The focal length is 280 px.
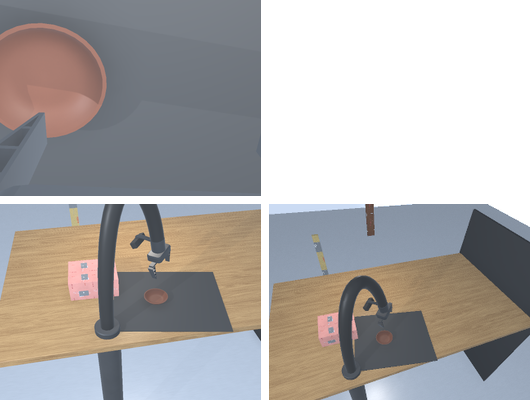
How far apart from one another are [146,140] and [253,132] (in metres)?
0.110

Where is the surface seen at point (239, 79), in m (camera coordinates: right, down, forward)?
(0.097, -0.017, 0.253)

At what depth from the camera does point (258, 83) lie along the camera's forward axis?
25.9 cm

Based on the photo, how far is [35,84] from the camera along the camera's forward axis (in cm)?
21.4

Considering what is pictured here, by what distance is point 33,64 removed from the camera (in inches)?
8.10

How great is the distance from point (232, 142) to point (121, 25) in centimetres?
16.9

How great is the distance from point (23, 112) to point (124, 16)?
0.111 meters

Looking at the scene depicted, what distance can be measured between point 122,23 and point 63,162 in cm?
14.0

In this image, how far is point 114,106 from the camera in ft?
0.792

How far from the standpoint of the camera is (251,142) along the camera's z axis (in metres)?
0.293

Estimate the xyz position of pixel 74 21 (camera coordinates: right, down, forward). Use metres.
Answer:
(-0.041, -0.056, 0.201)

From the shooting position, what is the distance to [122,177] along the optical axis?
28.3 cm

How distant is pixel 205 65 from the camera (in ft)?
0.787

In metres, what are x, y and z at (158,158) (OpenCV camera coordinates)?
(0.027, 0.060, 0.279)

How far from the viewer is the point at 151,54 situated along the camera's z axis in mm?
225

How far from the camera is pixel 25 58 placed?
0.202 metres

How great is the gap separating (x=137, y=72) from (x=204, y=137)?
102mm
